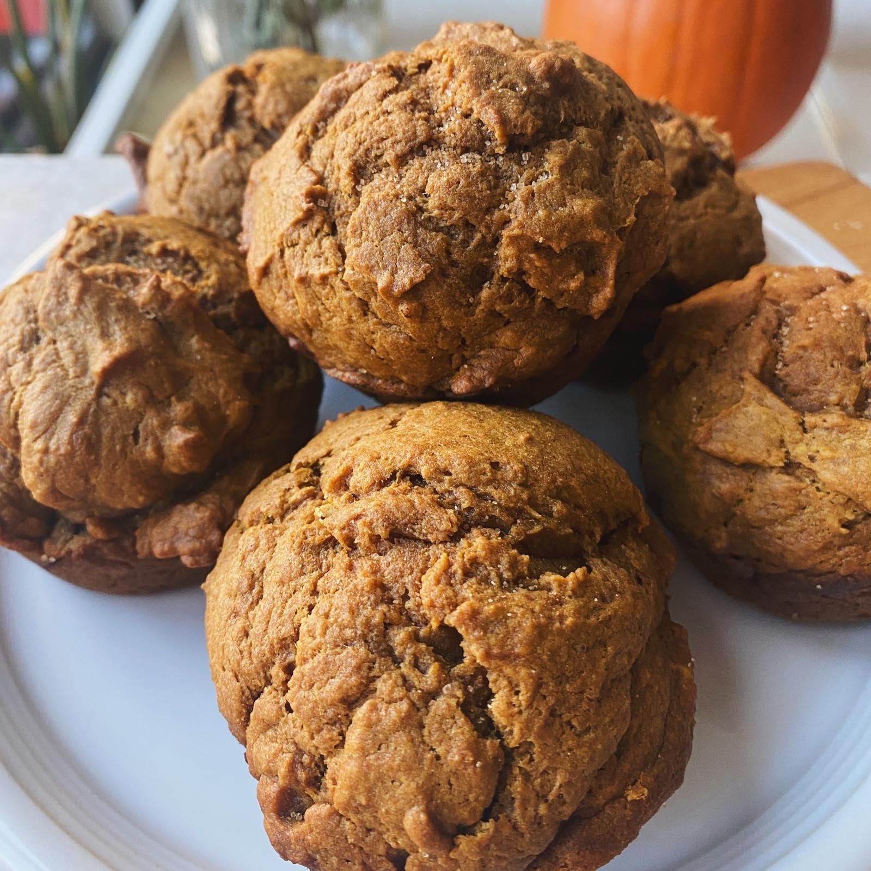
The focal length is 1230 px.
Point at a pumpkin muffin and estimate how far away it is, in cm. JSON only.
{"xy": [457, 219], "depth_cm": 20.9}
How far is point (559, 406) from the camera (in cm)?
28.0
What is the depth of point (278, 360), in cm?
25.3
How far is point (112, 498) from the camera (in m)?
0.229
